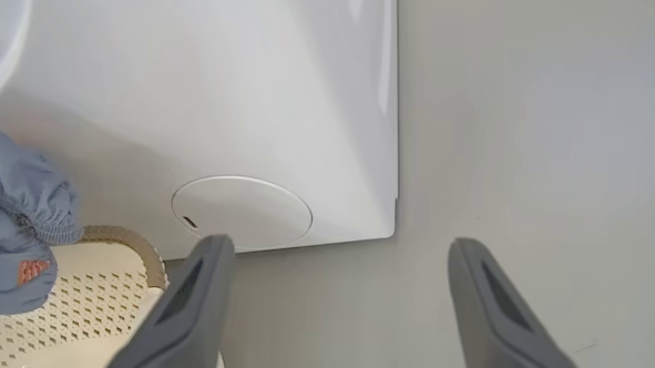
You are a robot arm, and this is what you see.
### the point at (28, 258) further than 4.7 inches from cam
Yes.

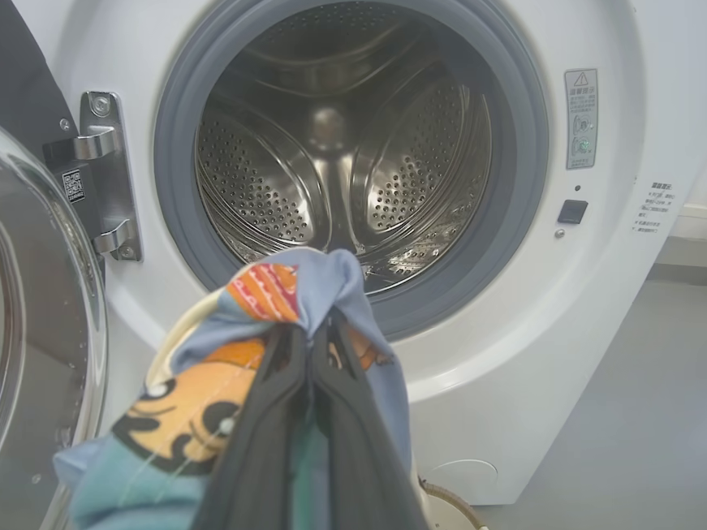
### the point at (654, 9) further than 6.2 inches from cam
Yes.

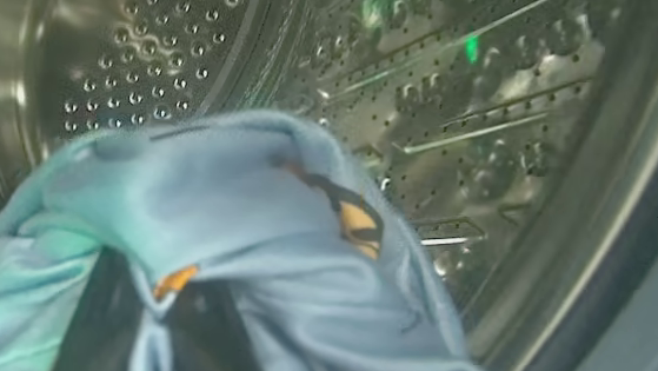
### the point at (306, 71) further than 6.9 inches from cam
Yes.

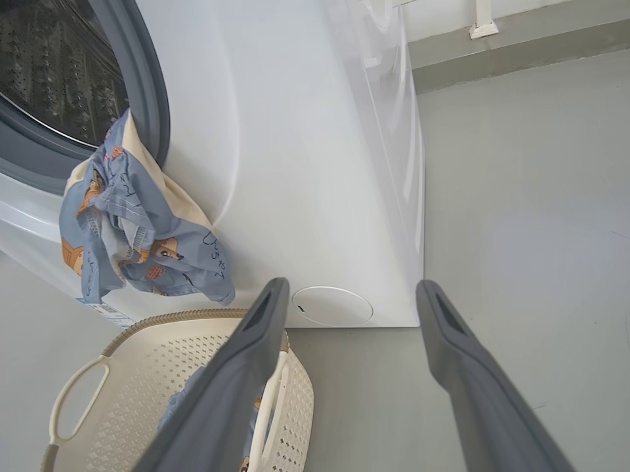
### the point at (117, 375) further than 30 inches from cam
No.

